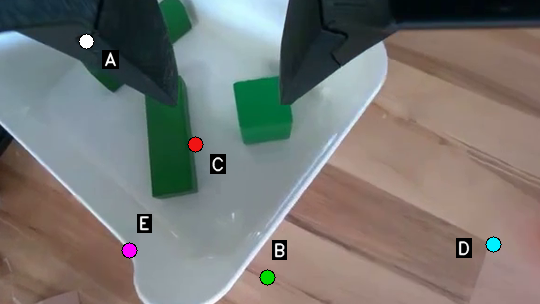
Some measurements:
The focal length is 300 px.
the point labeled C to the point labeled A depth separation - 14.2 centimetres
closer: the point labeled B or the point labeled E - the point labeled E
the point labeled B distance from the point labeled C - 9.5 centimetres
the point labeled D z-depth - 18.8 centimetres
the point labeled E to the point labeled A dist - 9.8 centimetres
